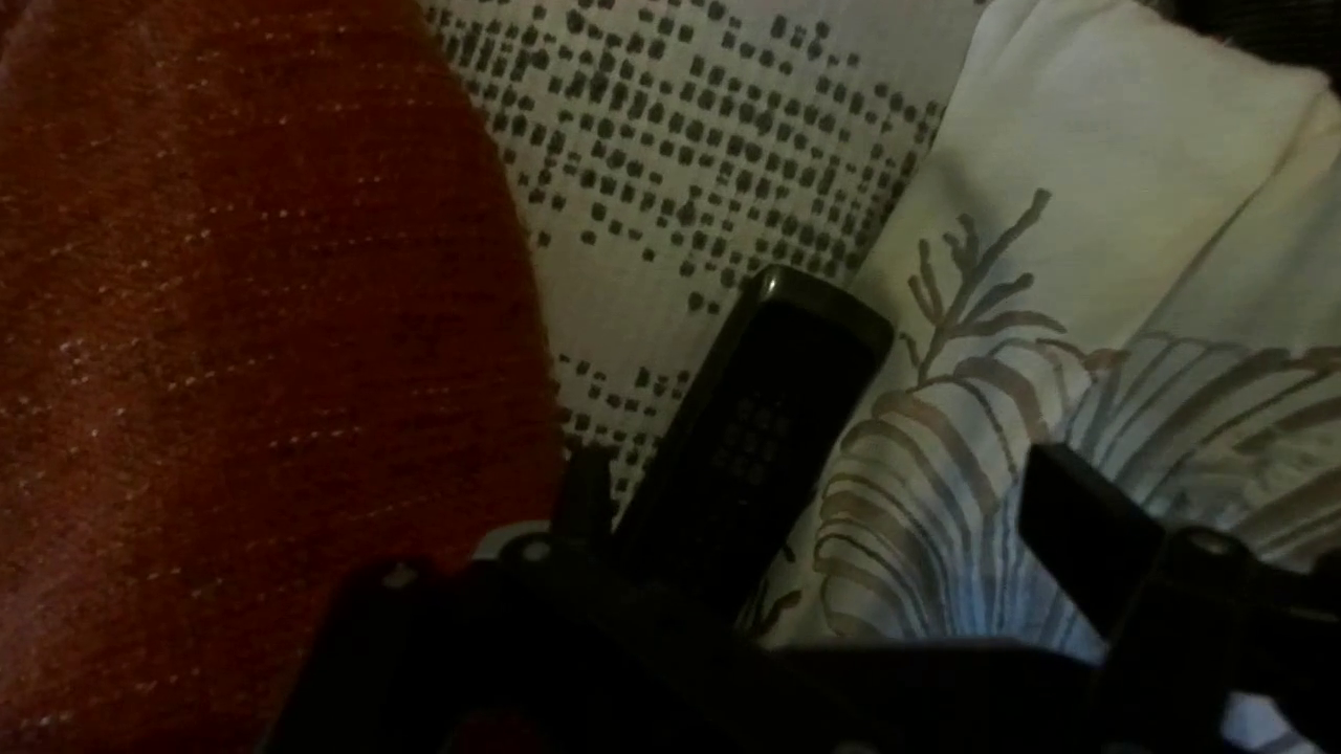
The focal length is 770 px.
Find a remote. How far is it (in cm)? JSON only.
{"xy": [750, 444], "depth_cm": 26.0}
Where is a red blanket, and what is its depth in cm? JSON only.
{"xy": [282, 313], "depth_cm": 18.6}
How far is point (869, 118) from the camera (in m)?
0.262
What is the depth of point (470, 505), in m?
0.205
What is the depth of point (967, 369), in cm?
23.5
